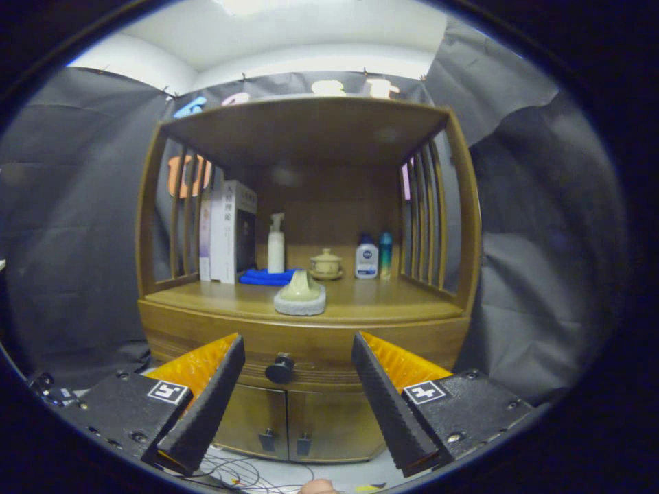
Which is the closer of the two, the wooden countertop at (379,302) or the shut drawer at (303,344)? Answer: the shut drawer
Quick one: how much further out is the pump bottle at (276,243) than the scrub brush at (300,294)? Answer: roughly 28.1 centimeters
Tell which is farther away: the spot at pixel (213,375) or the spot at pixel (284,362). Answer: the spot at pixel (284,362)
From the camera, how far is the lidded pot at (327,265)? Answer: roughly 54.4 centimeters
